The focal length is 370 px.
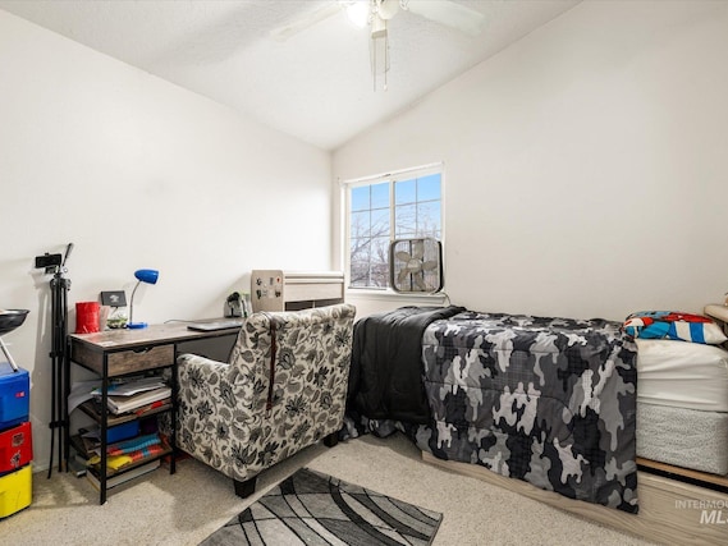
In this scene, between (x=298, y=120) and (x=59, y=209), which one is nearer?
(x=59, y=209)

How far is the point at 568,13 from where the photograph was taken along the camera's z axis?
2690mm

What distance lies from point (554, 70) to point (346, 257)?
7.96ft

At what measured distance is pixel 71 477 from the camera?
196cm

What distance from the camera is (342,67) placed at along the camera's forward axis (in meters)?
2.75

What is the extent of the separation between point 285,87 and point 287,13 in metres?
0.70

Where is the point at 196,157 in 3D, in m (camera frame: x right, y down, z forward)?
(-1.27, -0.87, 2.77)

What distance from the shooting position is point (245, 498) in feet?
5.89

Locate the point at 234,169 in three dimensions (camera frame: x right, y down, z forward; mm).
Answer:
(-1077, -863, 3045)

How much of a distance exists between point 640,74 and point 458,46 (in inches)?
48.1

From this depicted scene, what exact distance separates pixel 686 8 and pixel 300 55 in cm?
245

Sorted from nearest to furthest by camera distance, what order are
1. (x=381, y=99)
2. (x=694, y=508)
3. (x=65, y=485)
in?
1. (x=694, y=508)
2. (x=65, y=485)
3. (x=381, y=99)

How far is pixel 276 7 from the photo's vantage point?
2120mm

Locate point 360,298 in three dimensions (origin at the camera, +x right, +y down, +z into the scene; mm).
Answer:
(-42, 259, 3758)

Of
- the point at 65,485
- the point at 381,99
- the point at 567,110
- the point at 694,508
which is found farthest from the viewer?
the point at 381,99

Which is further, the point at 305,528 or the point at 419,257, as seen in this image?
the point at 419,257

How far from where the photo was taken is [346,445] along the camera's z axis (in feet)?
7.69

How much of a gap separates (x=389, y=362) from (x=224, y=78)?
2321 mm

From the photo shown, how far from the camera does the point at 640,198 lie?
2.44 meters

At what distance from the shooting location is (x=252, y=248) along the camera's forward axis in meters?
3.19

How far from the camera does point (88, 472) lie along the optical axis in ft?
6.30

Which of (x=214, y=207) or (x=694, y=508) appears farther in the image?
(x=214, y=207)

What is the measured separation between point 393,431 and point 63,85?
2.91 meters
